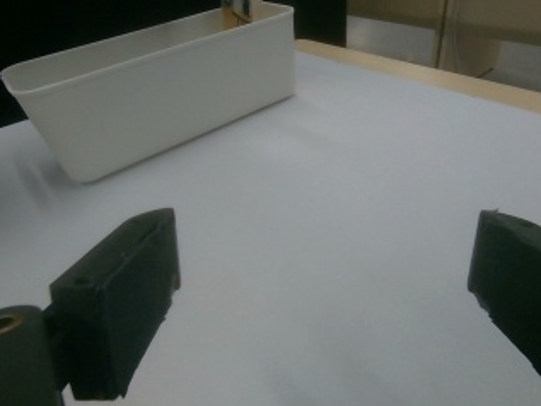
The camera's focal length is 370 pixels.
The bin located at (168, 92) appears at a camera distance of 350 mm.
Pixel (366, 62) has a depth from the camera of 557 mm.
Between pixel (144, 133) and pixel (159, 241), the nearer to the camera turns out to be pixel (159, 241).
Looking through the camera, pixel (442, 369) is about 181 mm away.
